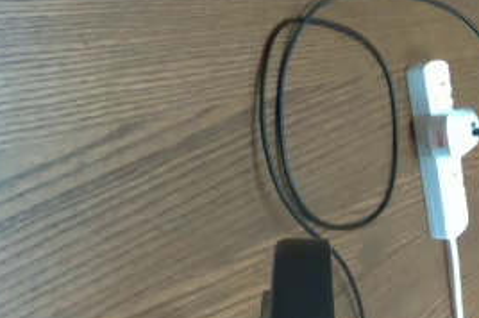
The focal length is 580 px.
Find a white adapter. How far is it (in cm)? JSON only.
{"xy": [445, 125], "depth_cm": 62.9}
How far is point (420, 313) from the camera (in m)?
0.681
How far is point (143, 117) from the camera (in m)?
0.404
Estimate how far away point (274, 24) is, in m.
0.500
